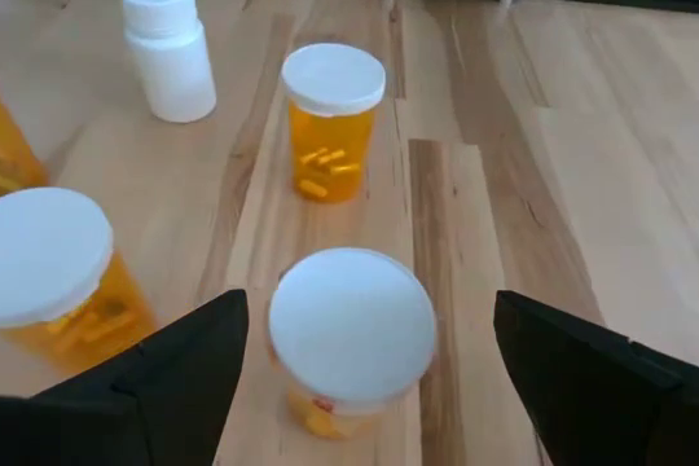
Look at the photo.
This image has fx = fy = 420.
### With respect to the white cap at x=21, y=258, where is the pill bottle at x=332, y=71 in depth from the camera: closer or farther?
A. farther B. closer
A

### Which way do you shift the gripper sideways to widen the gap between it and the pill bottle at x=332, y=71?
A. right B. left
A

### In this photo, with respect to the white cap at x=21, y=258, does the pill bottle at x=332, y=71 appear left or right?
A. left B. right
B

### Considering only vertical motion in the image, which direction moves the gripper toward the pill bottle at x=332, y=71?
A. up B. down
A

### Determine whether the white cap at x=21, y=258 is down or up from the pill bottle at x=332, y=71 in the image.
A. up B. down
B

